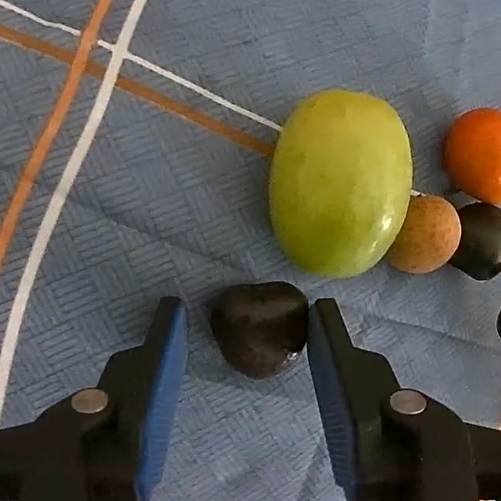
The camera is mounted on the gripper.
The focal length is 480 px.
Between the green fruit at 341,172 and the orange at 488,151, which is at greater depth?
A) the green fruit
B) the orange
B
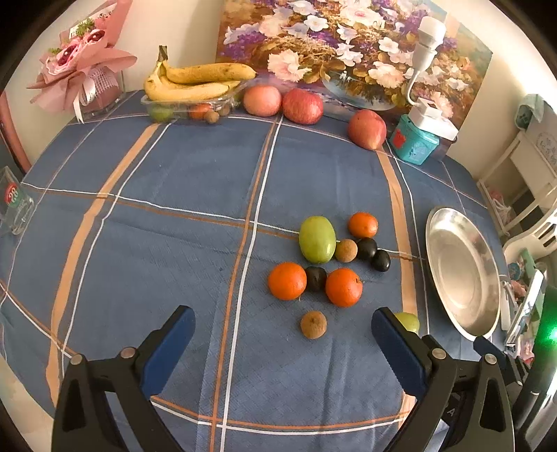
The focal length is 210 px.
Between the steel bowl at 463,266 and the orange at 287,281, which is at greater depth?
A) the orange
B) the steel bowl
B
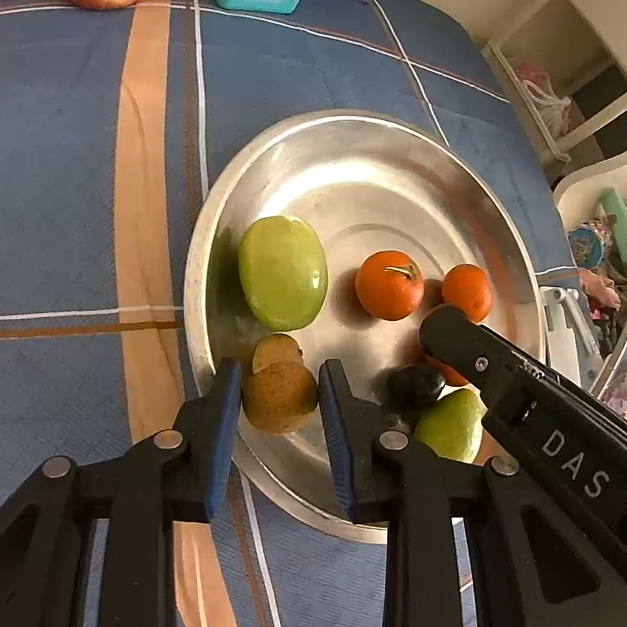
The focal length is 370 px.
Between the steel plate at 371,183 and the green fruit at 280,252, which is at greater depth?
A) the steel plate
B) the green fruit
A
